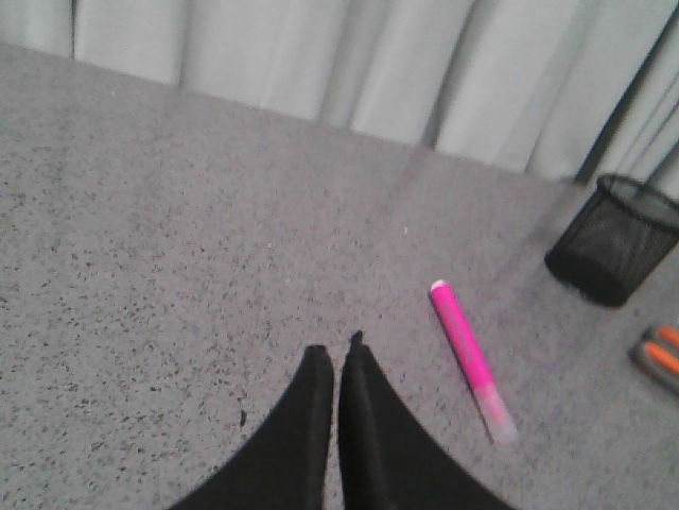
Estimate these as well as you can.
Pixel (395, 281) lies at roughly forty-one centimetres from the camera.
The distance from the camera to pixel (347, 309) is thirty-seven centimetres.
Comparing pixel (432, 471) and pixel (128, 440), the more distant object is pixel (128, 440).
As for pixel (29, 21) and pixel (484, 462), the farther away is pixel (29, 21).
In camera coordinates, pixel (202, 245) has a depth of thirty-seven centimetres.
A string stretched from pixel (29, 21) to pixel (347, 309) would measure forty-three centimetres.
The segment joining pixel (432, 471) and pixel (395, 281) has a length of thirty-four centimetres.
